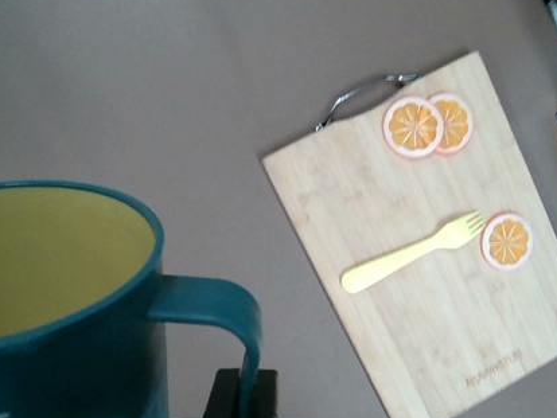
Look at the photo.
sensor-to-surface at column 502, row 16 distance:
52.7 cm
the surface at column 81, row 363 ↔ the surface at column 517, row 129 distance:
52.9 cm
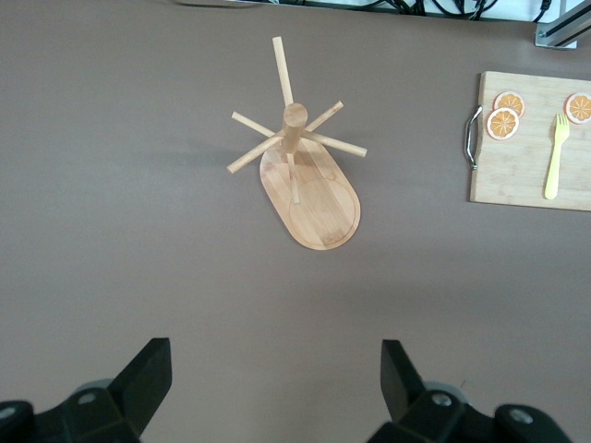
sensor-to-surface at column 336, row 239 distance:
64.5 cm
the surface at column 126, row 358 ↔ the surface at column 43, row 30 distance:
58.6 cm
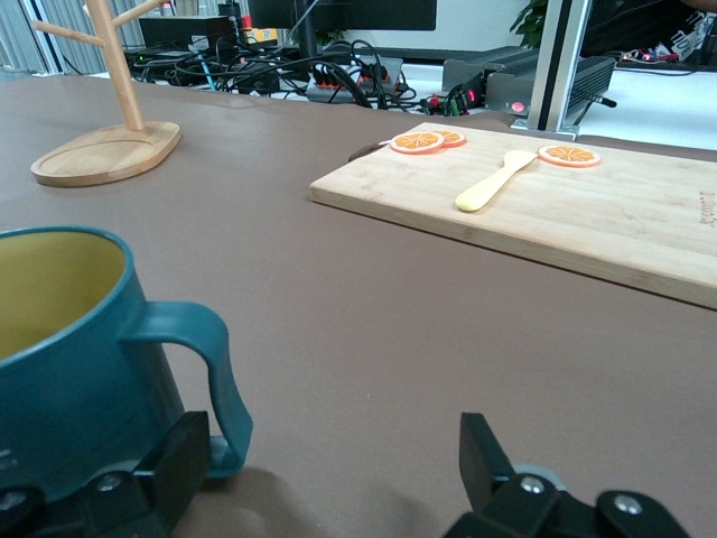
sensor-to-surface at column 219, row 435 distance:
19.8 cm
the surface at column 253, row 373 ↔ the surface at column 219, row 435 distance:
3.8 cm
